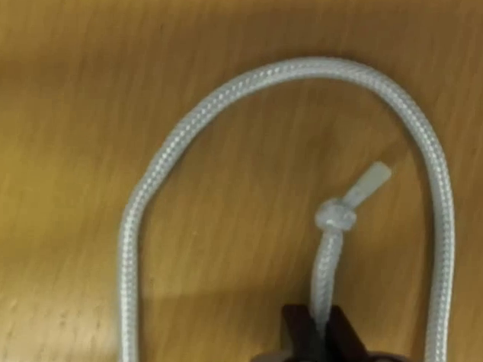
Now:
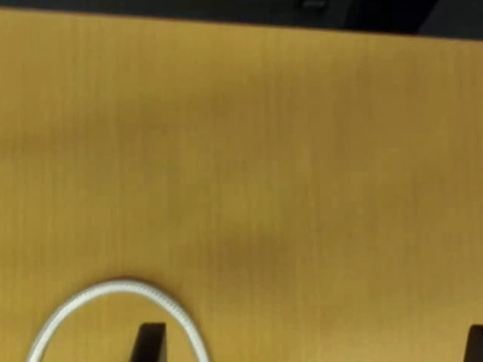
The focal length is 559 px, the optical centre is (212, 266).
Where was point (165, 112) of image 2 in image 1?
out of view
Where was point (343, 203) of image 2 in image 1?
out of view
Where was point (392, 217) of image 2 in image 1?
out of view
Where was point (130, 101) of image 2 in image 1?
out of view
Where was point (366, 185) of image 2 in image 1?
out of view
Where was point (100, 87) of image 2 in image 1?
out of view
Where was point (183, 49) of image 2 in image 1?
out of view
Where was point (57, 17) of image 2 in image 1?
out of view
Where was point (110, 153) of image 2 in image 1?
out of view
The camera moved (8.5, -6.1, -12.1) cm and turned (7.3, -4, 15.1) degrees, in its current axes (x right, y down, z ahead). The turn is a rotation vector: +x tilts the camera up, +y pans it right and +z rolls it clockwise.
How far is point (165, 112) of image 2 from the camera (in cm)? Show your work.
Same point in image 1: out of view, so can't triangulate
Estimated depth: about 30.9 cm
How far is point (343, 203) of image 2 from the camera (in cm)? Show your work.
Same point in image 1: out of view, so can't triangulate
Estimated depth: about 29.9 cm
